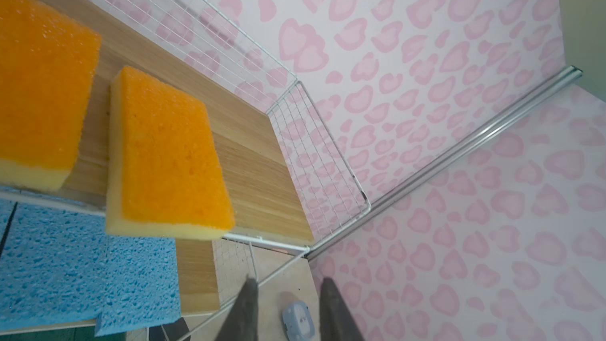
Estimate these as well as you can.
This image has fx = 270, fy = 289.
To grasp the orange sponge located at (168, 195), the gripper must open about 6.8 cm.
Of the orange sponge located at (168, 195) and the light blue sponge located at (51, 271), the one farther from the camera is the light blue sponge.
